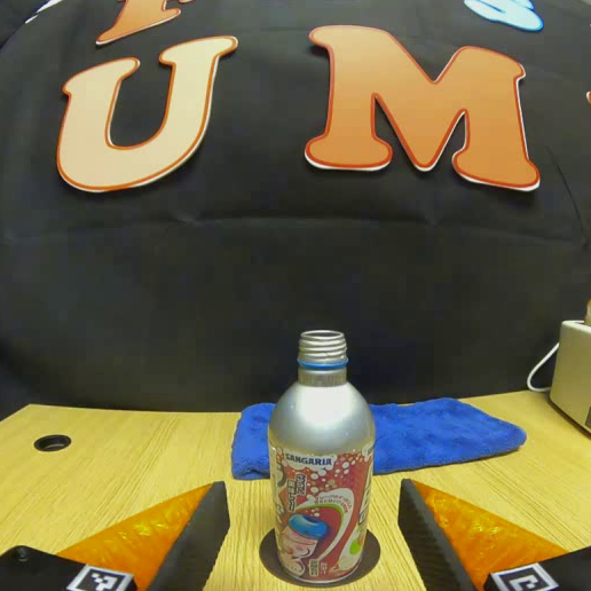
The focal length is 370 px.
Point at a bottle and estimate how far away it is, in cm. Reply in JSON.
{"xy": [323, 430], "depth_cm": 16.8}
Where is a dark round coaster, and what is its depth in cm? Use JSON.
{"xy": [267, 544], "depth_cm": 24.0}
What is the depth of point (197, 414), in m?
0.515
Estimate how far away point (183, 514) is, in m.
0.115
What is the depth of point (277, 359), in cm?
49.9
